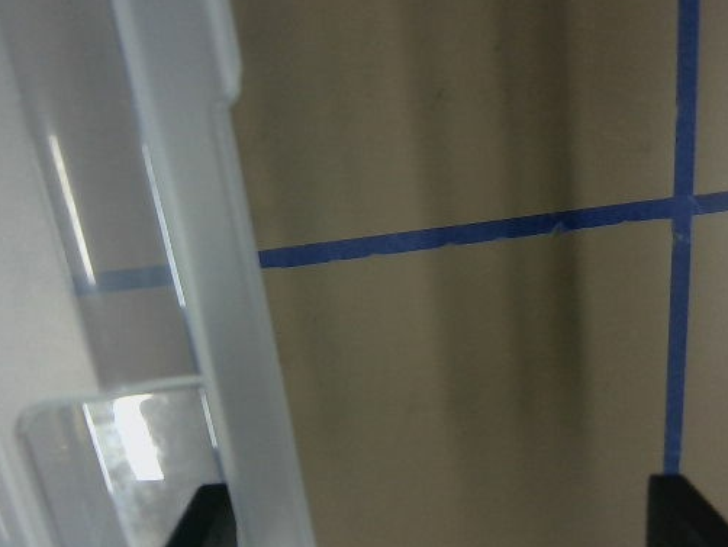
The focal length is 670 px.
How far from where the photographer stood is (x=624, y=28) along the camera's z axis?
29.3 cm

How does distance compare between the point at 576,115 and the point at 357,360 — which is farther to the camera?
the point at 357,360

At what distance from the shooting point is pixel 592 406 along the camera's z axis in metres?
0.358

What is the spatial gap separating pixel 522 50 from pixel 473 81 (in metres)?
0.026

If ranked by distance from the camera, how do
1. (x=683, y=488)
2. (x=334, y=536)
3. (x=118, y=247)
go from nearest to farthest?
(x=683, y=488) → (x=118, y=247) → (x=334, y=536)

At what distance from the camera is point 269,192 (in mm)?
310

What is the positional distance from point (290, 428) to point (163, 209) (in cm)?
12.9

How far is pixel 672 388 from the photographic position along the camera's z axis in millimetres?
356

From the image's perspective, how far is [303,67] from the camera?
0.959 feet

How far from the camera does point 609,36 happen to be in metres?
0.294

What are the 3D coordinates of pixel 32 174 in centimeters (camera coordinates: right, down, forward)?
(-14.6, -4.3, 30.1)

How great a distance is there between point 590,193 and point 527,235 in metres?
0.036

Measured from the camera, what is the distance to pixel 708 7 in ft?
0.957

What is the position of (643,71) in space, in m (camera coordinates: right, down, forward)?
(0.127, -0.092, 0.300)

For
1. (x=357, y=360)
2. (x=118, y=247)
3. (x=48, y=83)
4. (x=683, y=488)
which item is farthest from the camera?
(x=357, y=360)

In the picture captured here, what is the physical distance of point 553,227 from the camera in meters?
0.323

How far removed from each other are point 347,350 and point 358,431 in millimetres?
47

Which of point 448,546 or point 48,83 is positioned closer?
point 48,83

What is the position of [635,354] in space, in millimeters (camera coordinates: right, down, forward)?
(142, 42, 348)

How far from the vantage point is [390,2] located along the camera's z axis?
28.5 cm

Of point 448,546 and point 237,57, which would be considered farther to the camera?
point 448,546

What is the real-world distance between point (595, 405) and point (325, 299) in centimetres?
15.6

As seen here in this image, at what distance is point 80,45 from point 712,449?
0.378 meters
